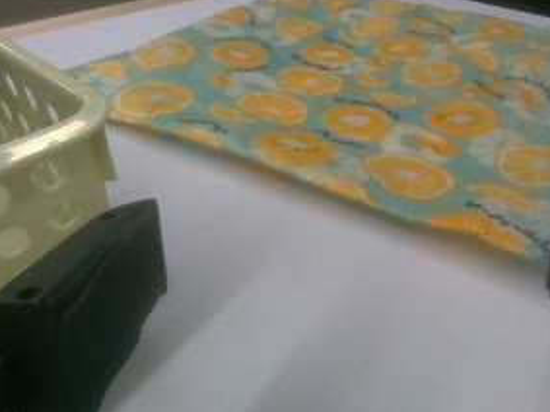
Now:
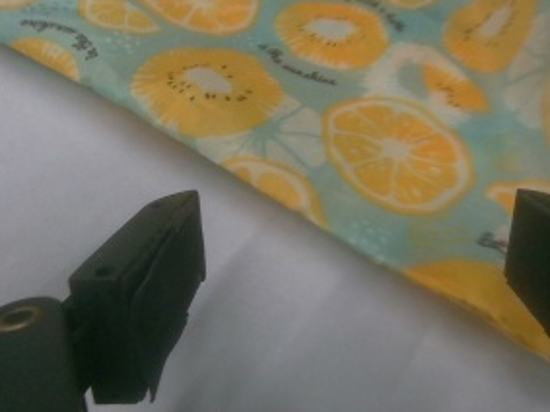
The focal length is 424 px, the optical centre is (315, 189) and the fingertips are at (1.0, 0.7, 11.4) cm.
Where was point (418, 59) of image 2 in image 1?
[412, 132]
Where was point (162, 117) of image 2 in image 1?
[271, 160]
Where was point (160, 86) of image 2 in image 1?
[268, 145]
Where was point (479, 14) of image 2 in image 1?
[446, 110]
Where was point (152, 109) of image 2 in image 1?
[265, 156]
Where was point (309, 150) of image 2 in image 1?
[359, 173]
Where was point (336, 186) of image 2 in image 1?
[378, 188]
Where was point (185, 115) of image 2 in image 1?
[285, 158]
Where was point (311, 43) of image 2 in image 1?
[345, 127]
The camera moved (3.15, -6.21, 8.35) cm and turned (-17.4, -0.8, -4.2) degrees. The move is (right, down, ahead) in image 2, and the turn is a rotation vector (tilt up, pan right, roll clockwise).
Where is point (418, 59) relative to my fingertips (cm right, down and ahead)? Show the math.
Same point in image 1: (412, 132)
Lens distortion: small
With the camera's turn undone = (412, 132) rotated by (17.4, 0.8, 4.2) degrees = (437, -1)
Shift in y = -1 − 59 = -60 px
Pixels from centre = -1 − 189 = -190 px
Depth = (focal length × move down − pixels from centre × move ahead) / shift = (424 × (-6.21) − (-190) × 8.35) / (-60) = (-2633.04 − (-1586.5)) / (-60) = -1046.54 / (-60) = 17.4 cm
Right of the camera = (x − centre x) × depth / focal length = (418 − 315) × 17.4 / 424 = 4.2 cm
Down from the camera = (y − centre y) × depth / focal length = (59 − 189) × 17.4 / 424 = -5.3 cm
From the fingertips = (right, down, depth) − fingertips = (4.2, -5.3, 17.4) − (1.0, 0.7, 11.4) = (3.2, -6.0, 6.0) cm
If I closed now, would that point be between the fingertips? no
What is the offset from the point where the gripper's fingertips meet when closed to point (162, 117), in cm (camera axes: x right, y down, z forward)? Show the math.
Same point in image 1: (271, 160)
Lens distortion: small
With the camera's turn undone = (271, 160) rotated by (17.4, 0.8, 4.2) degrees = (281, 21)
Shift in x = 281 − 162 = 119 px
Pixels from centre = 281 − 315 = -34 px
Depth = (focal length × move right − pixels from centre × move ahead) / shift = (424 × 3.15 − (-34) × 8.35) / 119 = (1335.6 − (-283.9)) / 119 = 1619.5 / 119 = 13.6 cm
Right of the camera = (x − centre x) × depth / focal length = (162 − 315) × 13.6 / 424 = -4.9 cm
Down from the camera = (y − centre y) × depth / focal length = (117 − 189) × 13.6 / 424 = -2.3 cm
From the fingertips = (right, down, depth) − fingertips = (-4.9, -2.3, 13.6) − (1.0, 0.7, 11.4) = (-5.9, -3.0, 2.2) cm
If I closed now, would that point be between the fingertips? no
